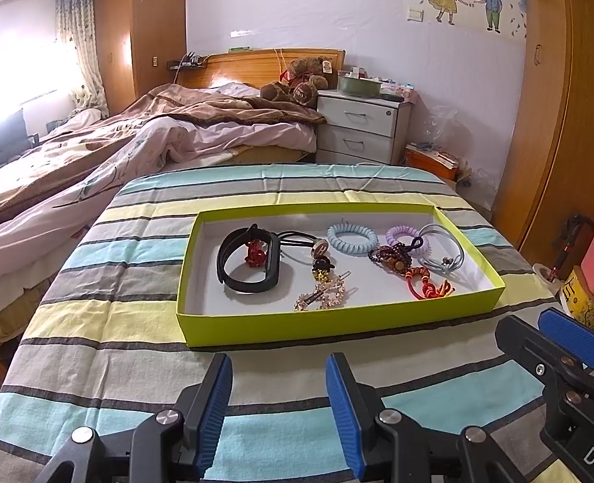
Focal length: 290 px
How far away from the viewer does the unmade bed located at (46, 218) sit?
About 47.8 centimeters.
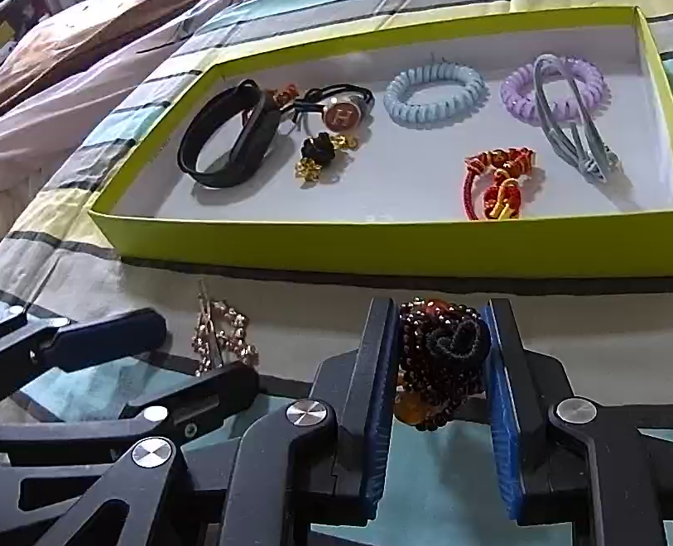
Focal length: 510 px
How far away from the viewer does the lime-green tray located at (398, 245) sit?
About 17.7 centimeters.
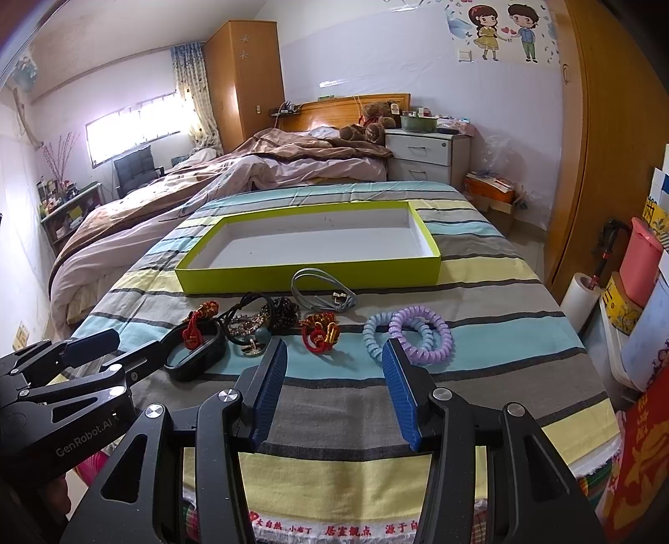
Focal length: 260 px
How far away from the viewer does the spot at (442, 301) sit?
About 22.3 centimeters.
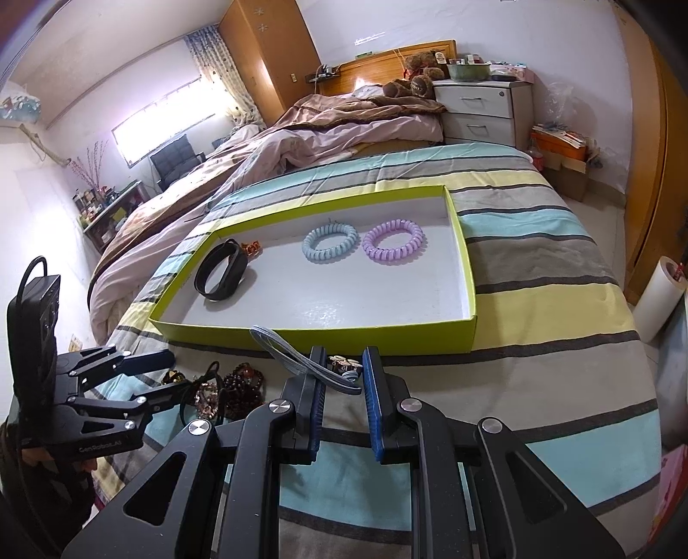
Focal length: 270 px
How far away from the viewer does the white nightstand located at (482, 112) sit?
About 86.4 centimeters.
